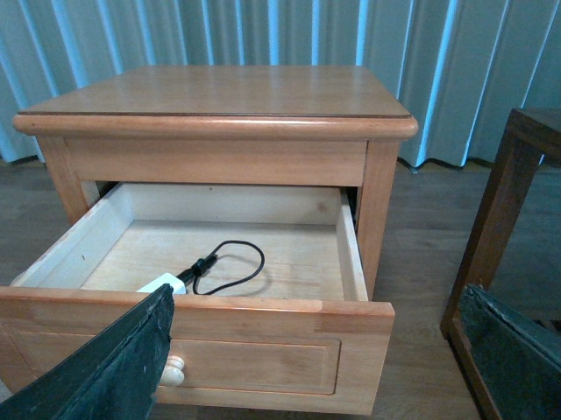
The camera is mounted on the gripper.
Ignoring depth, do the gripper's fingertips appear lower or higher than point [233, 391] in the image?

Higher.

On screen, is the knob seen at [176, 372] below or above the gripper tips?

Below.

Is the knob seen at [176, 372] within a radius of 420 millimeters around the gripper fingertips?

Yep.

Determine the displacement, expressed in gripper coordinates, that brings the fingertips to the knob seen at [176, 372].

Left 97 millimeters; down 195 millimeters; forward 112 millimeters.

